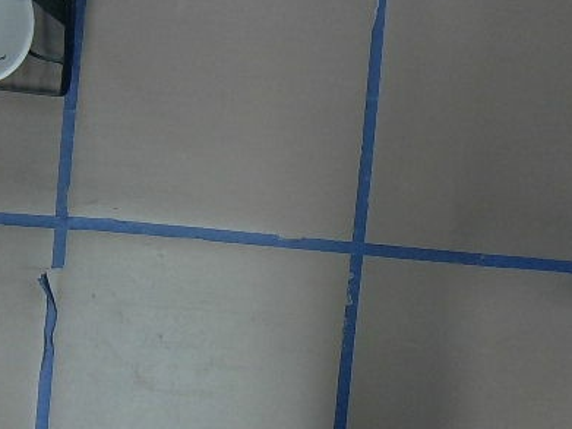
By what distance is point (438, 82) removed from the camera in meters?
0.557

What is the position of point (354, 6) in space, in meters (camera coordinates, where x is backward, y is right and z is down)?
(-0.556, 0.055, -0.168)

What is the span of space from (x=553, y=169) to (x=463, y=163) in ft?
0.242

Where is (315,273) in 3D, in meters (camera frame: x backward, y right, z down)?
(-0.552, 0.024, 0.048)

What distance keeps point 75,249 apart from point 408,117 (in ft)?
0.956

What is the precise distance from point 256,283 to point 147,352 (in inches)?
4.16

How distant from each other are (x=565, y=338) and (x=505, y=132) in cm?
17.5

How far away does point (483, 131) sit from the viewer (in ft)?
1.828

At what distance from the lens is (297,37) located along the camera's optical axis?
55.4 cm

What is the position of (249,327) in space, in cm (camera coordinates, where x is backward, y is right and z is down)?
(-55.0, -3.0, 9.2)

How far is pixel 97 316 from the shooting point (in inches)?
21.52

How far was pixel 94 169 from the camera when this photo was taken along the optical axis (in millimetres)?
548

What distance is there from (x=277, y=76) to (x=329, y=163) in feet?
0.269

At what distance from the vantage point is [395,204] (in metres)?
0.555

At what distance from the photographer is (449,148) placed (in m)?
0.556

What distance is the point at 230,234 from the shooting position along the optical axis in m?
0.550

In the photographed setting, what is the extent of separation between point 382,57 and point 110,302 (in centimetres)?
29.7

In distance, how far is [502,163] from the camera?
557mm
